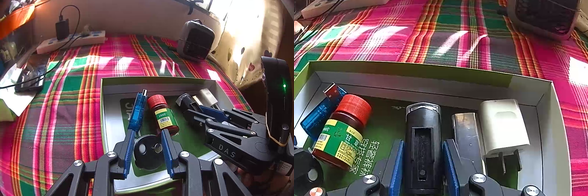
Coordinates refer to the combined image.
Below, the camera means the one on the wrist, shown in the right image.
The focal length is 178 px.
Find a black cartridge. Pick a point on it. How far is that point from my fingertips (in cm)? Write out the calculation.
Where the fingertips would meet: pixel (423, 149), depth ≈ 12.9 cm
Black cartridge: pixel (423, 149), depth ≈ 11.2 cm
Ahead = object depth - fingertip depth = 11.2 - 12.9 = -1.7 cm
Right of the fingertips ≈ 0.0 cm
Down from the fingertips ≈ -0.5 cm
Total distance = √(ahead² + right² + down²) = √((-1.7)² + 0.0² + (-0.5)²) = 1.8 cm
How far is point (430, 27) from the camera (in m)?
0.246
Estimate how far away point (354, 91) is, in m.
0.176
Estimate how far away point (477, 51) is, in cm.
20.3
